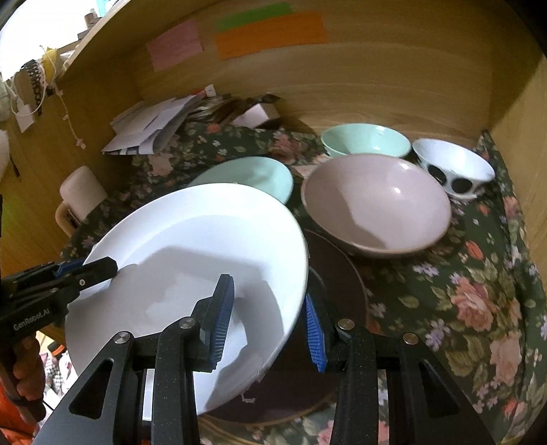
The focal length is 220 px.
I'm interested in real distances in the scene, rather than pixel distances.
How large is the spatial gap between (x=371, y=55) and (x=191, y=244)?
0.384 metres

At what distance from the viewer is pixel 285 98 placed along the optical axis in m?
0.373

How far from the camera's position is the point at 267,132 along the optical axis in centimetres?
34.8

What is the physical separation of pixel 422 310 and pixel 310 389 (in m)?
0.115

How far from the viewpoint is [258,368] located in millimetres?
84

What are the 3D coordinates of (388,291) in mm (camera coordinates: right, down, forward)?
(105, 61, 173)

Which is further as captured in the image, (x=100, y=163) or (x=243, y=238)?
(x=100, y=163)

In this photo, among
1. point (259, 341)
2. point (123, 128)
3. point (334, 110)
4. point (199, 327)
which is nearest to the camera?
point (199, 327)

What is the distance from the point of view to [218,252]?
6.05 inches

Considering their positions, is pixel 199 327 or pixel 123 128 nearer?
pixel 199 327

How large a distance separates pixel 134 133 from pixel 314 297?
0.402 metres

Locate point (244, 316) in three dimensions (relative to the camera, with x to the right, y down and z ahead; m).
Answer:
(-0.016, 0.052, 0.115)

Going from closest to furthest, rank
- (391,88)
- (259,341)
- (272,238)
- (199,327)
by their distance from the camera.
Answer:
(199,327) < (259,341) < (272,238) < (391,88)

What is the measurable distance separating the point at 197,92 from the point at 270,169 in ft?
0.856

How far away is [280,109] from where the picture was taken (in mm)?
391

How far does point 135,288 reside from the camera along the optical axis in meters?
0.149

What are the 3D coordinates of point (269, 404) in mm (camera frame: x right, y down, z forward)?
(-1, 131, 119)

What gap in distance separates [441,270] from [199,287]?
226 millimetres

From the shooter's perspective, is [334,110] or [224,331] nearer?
[224,331]

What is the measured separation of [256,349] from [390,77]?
412 mm

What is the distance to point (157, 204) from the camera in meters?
0.189

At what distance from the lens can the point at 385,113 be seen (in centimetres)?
32.5

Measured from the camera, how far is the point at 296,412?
0.109 metres
